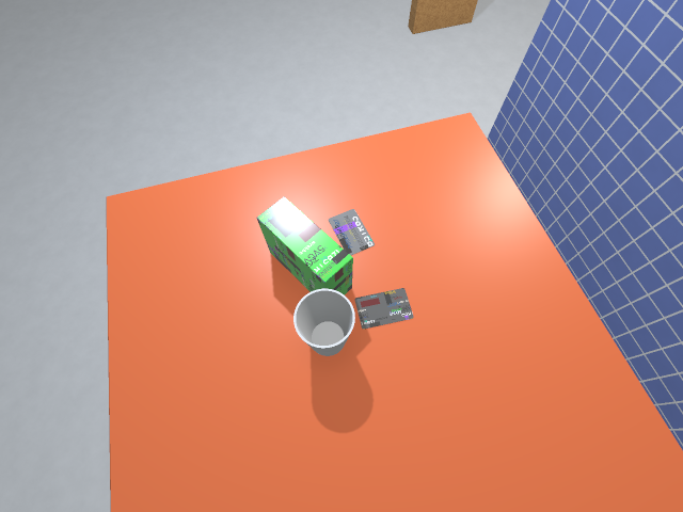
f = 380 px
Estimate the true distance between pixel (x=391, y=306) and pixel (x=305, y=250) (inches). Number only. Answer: 7.1
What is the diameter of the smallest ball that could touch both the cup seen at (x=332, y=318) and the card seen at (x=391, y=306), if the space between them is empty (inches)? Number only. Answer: 1.1
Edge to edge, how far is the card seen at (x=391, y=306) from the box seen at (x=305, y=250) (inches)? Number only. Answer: 0.6
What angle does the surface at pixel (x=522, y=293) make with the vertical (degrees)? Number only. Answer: 90
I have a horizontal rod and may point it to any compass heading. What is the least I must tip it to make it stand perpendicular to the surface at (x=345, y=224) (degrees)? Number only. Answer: 90
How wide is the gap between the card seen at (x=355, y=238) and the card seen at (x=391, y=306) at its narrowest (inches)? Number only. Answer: 3.0
